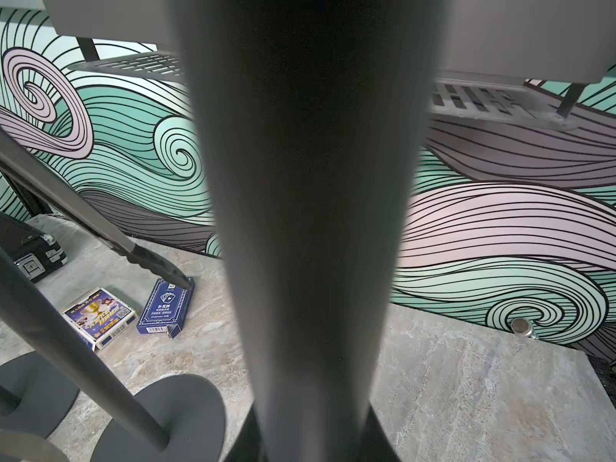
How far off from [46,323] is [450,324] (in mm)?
511

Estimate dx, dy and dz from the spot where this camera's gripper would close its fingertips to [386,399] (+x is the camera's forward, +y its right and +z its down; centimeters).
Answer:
(26.0, 10.7, 16.3)

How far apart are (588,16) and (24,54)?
2.374 ft

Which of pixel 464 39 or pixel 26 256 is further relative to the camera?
pixel 26 256

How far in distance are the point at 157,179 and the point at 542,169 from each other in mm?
605

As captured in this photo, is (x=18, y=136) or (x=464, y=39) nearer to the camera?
(x=464, y=39)

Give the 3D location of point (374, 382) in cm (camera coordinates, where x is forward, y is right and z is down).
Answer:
(37.2, 9.4, 20.1)

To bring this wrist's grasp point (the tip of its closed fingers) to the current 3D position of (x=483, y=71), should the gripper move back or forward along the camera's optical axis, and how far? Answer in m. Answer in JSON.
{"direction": "forward", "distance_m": 0.056}

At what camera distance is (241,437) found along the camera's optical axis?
64 millimetres

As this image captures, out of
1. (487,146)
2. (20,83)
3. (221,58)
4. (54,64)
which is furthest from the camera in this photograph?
(20,83)

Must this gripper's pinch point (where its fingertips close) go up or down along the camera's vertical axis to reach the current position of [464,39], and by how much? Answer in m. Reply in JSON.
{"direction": "up", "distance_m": 0.152}

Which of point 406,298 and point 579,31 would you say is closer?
point 579,31

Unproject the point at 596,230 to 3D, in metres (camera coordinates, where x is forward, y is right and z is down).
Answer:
(0.323, 0.360, -0.001)

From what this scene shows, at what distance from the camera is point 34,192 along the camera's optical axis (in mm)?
126

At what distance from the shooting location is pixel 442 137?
1.054 ft

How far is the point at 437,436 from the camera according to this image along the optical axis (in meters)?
0.326

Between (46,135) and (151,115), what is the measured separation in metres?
0.290

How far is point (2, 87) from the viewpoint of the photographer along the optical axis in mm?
493

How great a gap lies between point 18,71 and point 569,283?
0.960m

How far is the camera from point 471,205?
35.6cm

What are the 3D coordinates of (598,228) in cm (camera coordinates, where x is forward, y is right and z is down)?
(32.1, 36.0, -0.3)

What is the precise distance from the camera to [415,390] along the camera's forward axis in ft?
1.198

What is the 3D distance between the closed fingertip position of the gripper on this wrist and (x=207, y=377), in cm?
32.9

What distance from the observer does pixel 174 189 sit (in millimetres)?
506

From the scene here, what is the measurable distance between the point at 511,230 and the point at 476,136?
0.456 feet

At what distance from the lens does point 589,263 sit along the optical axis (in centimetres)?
34.8

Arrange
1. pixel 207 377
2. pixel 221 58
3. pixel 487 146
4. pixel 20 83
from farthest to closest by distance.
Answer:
pixel 20 83, pixel 207 377, pixel 487 146, pixel 221 58
